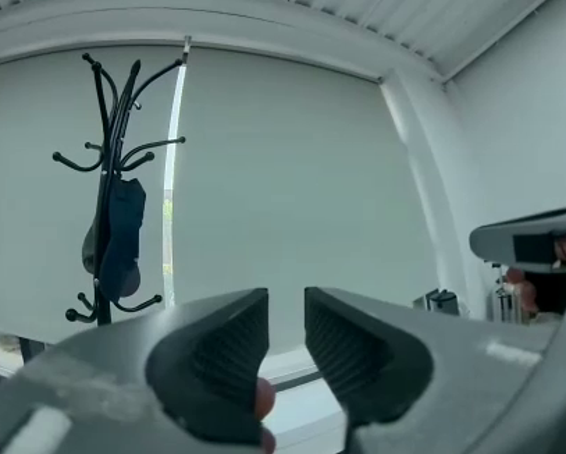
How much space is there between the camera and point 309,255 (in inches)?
42.74

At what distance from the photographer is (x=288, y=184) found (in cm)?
110.6

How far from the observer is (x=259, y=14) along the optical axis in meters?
0.96

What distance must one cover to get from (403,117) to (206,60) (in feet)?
5.35

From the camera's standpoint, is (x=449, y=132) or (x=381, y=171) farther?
(x=449, y=132)

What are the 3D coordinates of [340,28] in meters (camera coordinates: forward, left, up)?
(1.136, -0.467, 1.510)

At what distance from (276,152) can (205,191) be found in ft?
1.47

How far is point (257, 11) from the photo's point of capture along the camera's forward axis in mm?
944

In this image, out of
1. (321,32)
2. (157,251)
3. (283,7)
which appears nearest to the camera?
(157,251)

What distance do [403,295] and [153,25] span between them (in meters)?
2.43

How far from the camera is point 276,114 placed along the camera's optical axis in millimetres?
1153

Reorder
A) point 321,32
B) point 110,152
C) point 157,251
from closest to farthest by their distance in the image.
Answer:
1. point 110,152
2. point 157,251
3. point 321,32

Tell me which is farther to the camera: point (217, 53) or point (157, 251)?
point (217, 53)

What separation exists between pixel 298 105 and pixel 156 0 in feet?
4.00

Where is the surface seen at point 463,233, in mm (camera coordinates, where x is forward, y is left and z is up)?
(1284, -1319, -106)

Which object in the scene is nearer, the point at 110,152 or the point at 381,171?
the point at 110,152

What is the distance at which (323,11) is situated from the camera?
3.624ft

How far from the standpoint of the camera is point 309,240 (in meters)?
1.10

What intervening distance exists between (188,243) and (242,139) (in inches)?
23.89

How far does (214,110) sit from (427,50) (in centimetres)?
232.3

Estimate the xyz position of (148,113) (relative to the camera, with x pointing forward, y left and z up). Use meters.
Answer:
(0.899, 0.744, 0.586)

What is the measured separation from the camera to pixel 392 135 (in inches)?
58.65

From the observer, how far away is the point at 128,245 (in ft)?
1.24
